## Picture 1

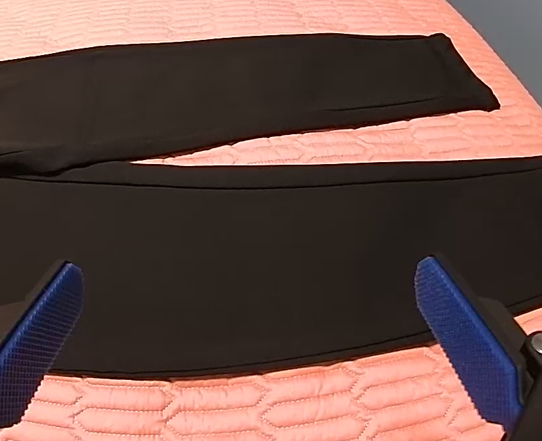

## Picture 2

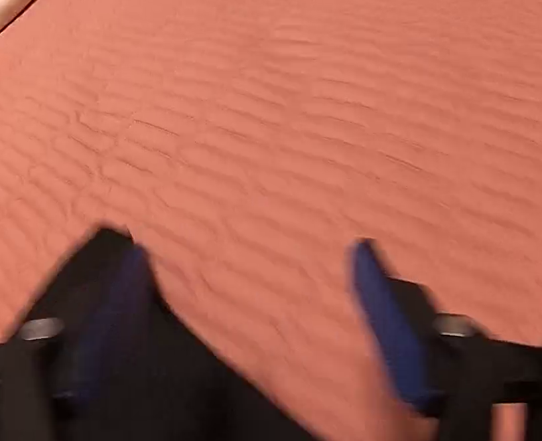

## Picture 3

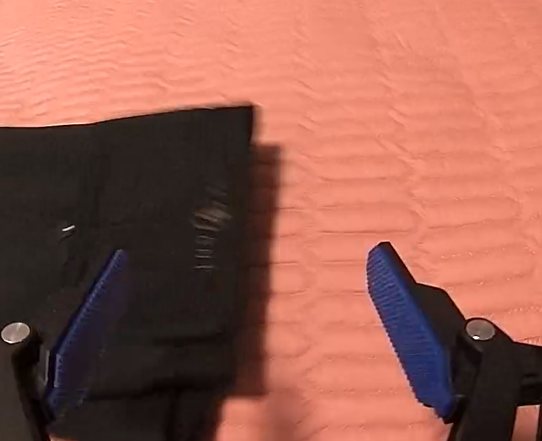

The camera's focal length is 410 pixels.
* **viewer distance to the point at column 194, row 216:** 22.8 cm
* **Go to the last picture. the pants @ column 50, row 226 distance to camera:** 24.4 cm
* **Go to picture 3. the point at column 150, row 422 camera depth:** 17.8 cm
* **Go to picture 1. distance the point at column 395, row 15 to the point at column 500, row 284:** 47.4 cm
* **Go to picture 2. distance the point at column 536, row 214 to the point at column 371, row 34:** 21.1 cm
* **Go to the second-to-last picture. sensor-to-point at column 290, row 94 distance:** 31.3 cm
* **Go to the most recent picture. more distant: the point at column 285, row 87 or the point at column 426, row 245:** the point at column 285, row 87
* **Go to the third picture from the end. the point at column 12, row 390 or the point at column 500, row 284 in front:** the point at column 12, row 390
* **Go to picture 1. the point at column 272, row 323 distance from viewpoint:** 30.6 cm
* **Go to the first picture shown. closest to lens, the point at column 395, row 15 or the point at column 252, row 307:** the point at column 252, row 307
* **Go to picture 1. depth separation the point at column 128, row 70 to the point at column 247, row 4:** 11.6 cm
